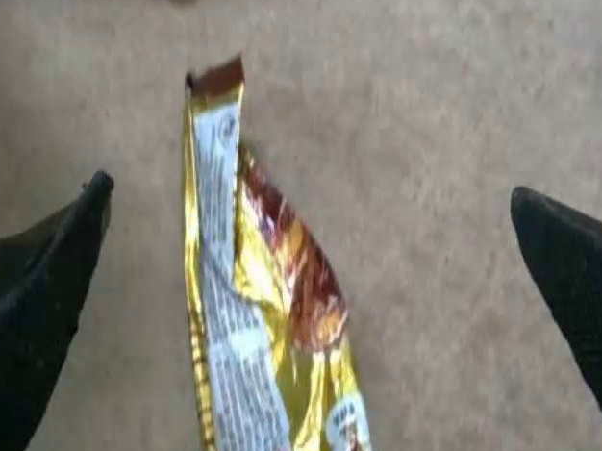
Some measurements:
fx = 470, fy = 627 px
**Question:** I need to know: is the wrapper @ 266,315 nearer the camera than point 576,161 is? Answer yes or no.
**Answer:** Yes

